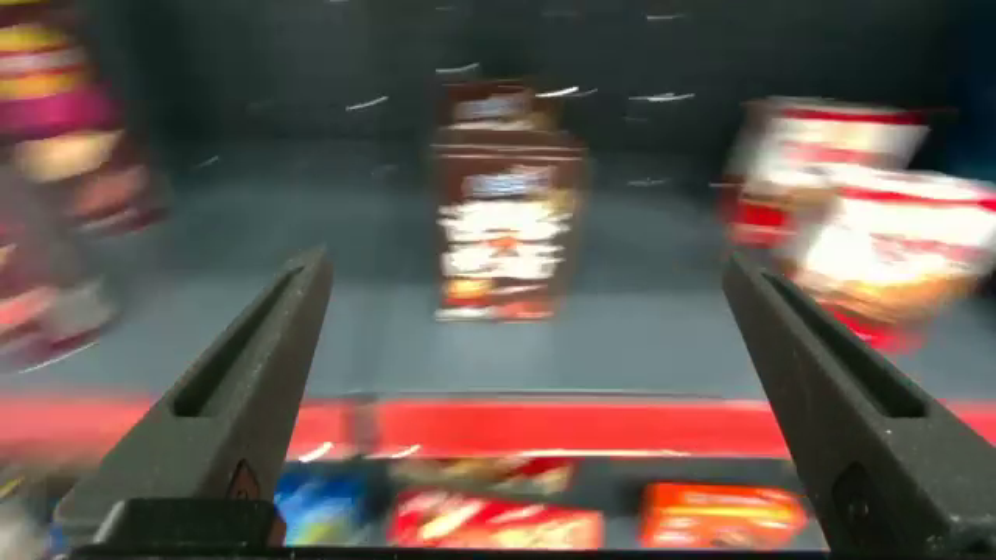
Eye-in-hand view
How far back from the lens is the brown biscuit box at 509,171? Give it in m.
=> ~0.299 m
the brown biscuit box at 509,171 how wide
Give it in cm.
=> ~8.5 cm
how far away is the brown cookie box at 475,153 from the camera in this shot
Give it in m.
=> ~0.297 m
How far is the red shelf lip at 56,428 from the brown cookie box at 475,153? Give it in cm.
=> ~32.0 cm
